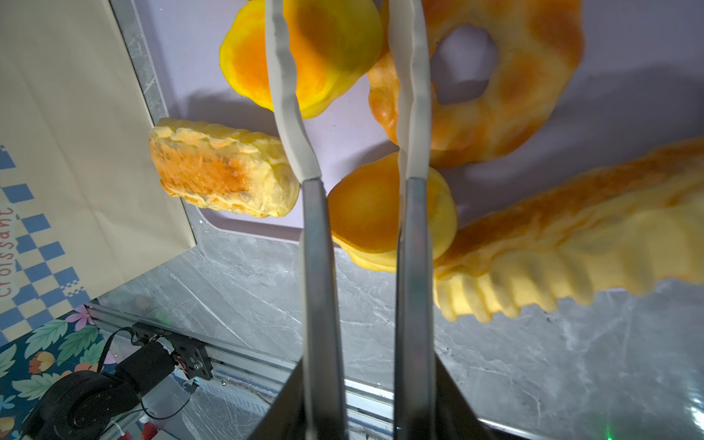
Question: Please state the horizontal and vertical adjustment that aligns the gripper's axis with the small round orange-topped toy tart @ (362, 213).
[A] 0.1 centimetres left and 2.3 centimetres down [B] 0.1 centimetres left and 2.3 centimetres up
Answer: B

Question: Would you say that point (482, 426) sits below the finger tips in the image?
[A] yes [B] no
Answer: A

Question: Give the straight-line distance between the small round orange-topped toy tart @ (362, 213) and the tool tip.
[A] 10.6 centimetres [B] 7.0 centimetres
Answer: B

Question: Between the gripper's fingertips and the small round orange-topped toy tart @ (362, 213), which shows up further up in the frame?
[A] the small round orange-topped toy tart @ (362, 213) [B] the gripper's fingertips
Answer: A

